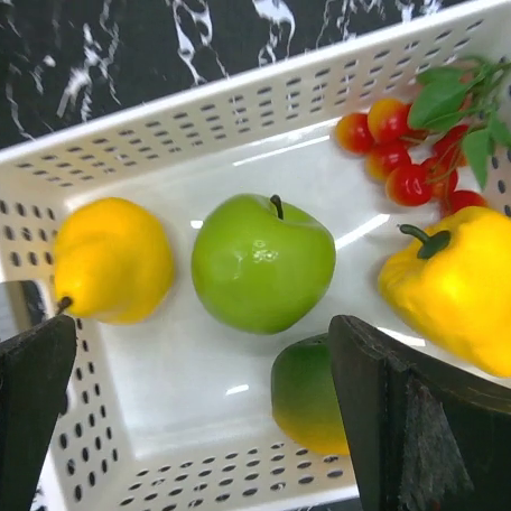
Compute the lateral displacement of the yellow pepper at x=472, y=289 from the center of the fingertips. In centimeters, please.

My estimate is 12.7 cm to the right.

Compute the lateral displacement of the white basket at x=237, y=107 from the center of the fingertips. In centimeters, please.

My estimate is 1.6 cm to the right.

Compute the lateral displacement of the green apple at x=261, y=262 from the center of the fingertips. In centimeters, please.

My estimate is 2.7 cm to the right.

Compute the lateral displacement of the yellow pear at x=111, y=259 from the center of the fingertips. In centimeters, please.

My estimate is 5.0 cm to the left.

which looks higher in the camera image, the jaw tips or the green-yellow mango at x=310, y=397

The jaw tips are higher in the camera image.

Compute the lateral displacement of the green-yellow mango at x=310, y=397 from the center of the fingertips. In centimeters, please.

My estimate is 5.1 cm to the right.

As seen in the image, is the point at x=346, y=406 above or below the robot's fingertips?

The point at x=346, y=406 appears below the robot's fingertips in the image.

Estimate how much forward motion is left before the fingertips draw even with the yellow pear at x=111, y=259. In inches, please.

2.7 in forward.

